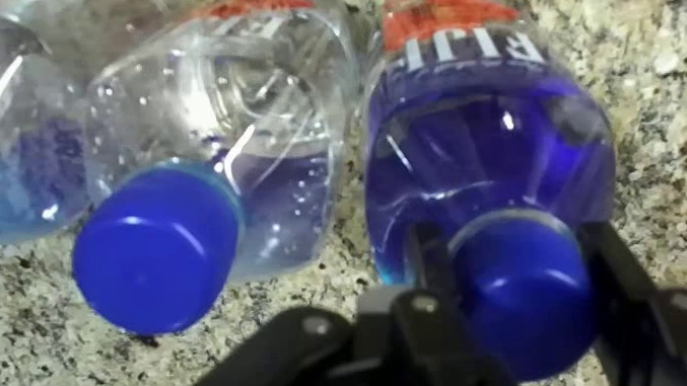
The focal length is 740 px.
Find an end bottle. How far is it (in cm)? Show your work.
Location: (490, 130)
Edge pixels: (364, 170), (613, 198)
Apparent size = sqrt((613 - 364)**2 + (198 - 170)**2) = 251 px
Actual size ~ 6.3 cm
Depth = focal length * actual size / apparent size = 740 * 6.3 / 251 = 18.6 cm
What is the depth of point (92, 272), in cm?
14.7
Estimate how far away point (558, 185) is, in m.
0.173
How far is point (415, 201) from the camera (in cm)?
17.5
